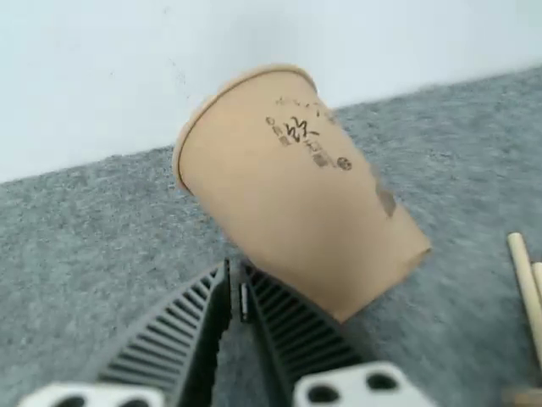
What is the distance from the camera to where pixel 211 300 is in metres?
0.103

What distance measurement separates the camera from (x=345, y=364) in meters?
0.083

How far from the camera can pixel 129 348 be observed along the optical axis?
8.6 centimetres

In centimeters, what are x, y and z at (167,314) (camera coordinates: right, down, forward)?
(-2.4, 2.9, 9.7)

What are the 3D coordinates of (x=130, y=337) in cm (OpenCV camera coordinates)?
(-3.0, 3.2, 9.0)

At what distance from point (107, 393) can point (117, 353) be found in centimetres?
1.5

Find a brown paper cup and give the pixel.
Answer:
(296, 181)

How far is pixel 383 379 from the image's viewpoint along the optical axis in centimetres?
7.6

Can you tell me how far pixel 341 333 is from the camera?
0.091 metres

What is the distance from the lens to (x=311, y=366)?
8.4cm

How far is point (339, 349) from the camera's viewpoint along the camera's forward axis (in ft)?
0.284

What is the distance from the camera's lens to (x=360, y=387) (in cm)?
7.3

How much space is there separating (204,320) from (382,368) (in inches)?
1.68
